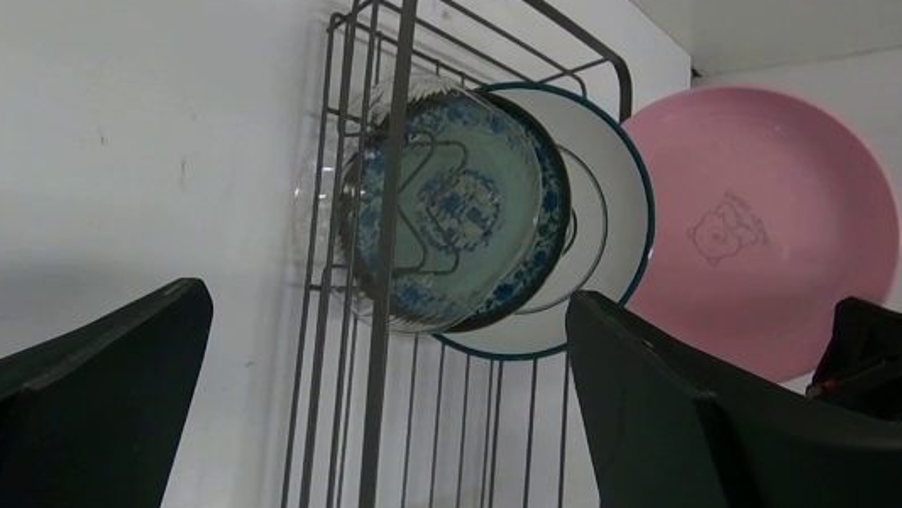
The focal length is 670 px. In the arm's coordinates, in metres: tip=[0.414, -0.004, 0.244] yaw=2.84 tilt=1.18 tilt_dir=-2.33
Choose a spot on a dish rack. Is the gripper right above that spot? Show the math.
Dish rack: at (429, 468)
Going straight down, the gripper lands at: (30, 288)
Offset right in the image ~ 0.285 m
Offset up in the image ~ -0.134 m
Image right, in the arm's axes = (cos(yaw), sin(yaw)) = (cos(2.84), sin(2.84)) = (-0.955, 0.297)
Image up, in the arm's axes = (-sin(yaw), cos(yaw)) = (-0.297, -0.955)
Move = offset right * image right + offset up * image up = 0.285 * (-0.955, 0.297) + (-0.134) * (-0.297, -0.955) = (-0.232, 0.213) m
New position = tip + move = (0.414, -0.004) + (-0.232, 0.213) = (0.182, 0.209) m
Distance to move = sqrt((-0.232)**2 + 0.213**2) = 0.315 m
Lined up (within 0.02 m)? 0.315 >= 0.02, so no
